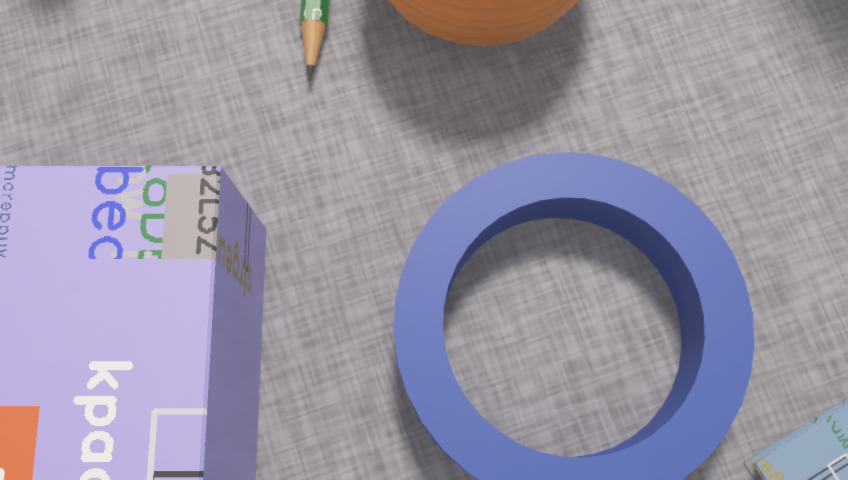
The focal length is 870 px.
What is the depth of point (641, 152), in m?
0.29
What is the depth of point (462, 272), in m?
0.28
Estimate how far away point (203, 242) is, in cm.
21.5
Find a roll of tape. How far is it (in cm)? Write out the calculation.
Pixel: (651, 230)
Opposite edges: (394, 316), (752, 316)
Size in the image = 752 - 394 = 358 px
True size ≈ 10.4 cm
Depth = focal length · true size / size in the image = 870 · 10.4 / 358 = 25.3 cm
